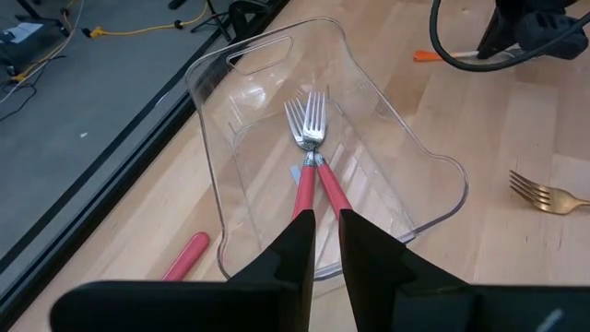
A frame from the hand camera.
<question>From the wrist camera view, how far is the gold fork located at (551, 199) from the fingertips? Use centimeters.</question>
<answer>27.6</answer>
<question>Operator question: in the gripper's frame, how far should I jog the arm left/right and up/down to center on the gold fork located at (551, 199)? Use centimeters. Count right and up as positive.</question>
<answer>[22.2, -6.4]</answer>
